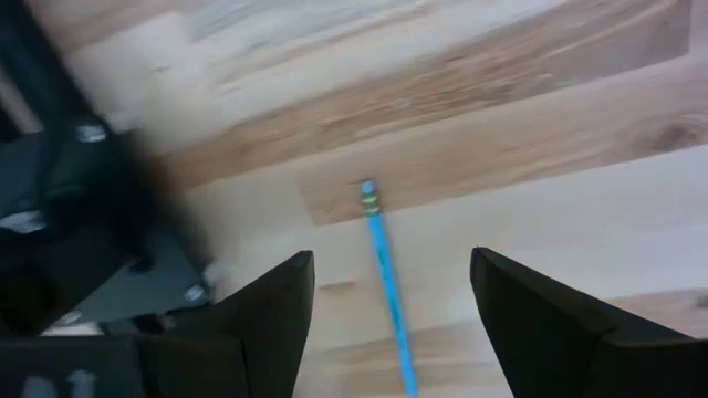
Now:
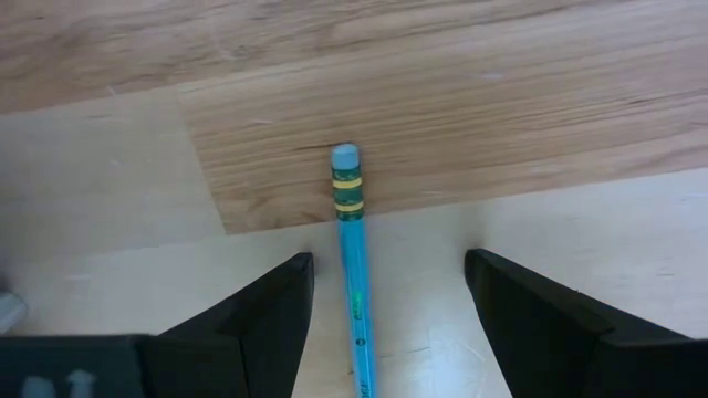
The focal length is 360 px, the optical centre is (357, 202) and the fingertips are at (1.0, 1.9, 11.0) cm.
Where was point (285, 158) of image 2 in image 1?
[341, 188]
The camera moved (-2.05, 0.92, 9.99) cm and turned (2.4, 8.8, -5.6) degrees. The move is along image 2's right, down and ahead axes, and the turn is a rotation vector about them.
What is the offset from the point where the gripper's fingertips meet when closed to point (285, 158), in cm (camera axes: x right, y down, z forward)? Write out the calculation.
Same point in image 1: (341, 188)
Lens distortion: small
Corrected for the turn = (341, 188) rotated by (-2.4, -8.8, 5.6) degrees = (286, 199)
Shift in y = 199 - 158 = 41 px
Pixels from centre = 199 - 202 = -3 px
Depth = (focal length * move down - pixels from centre * move ahead) / shift = (360 * 0.92 - (-3) * 9.99) / 41 = (331.2 - (-29.97)) / 41 = 361.17 / 41 = 8.8 cm
Right of the camera = (x - centre x) * depth / focal length = (285 - 357) * 8.8 / 360 = -1.8 cm
Down from the camera = (y - centre y) * depth / focal length = (158 - 202) * 8.8 / 360 = -1.1 cm
Offset = (right, down, depth) - fingertips = (-1.8, -1.1, 8.8) - (1.0, 1.9, 11.0) = (-2.8, -3.0, -2.2) cm
Between the fingers? no
